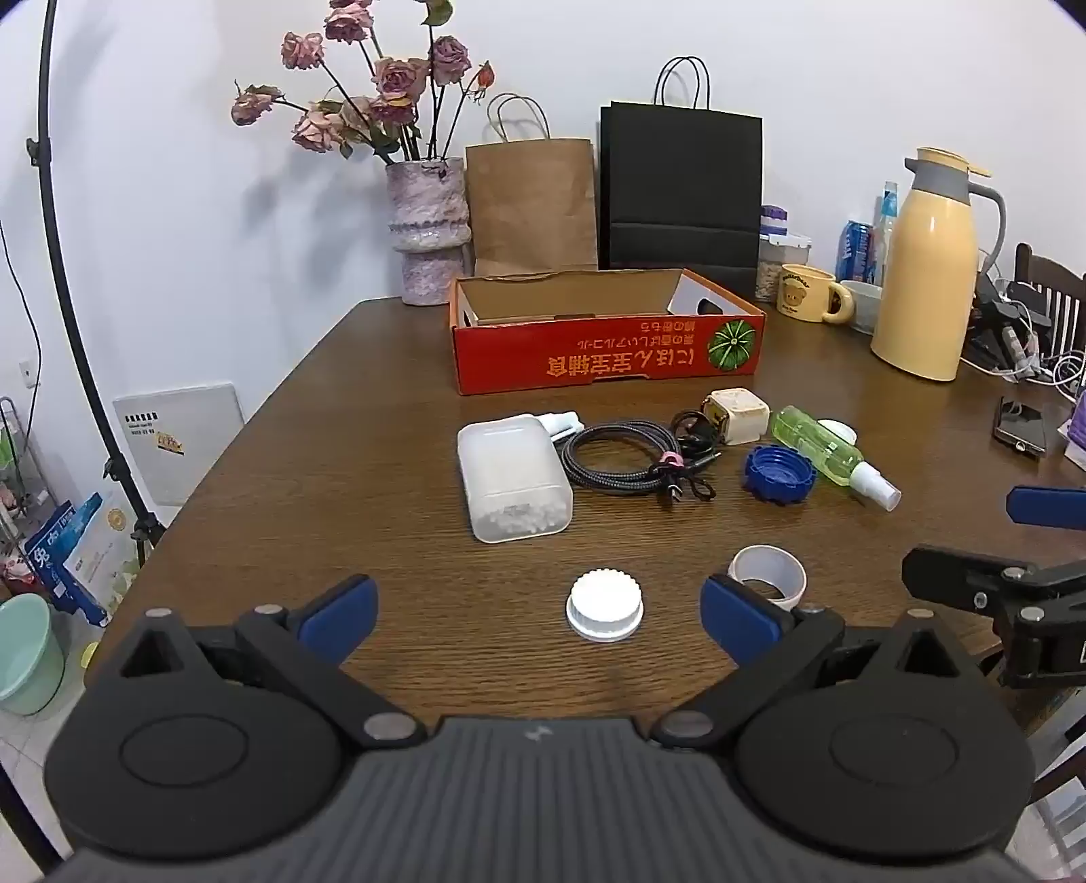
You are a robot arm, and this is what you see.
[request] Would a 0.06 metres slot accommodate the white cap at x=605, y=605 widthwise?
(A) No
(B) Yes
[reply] (B)
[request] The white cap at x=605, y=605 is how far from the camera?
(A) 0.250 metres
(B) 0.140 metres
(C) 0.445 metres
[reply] (A)
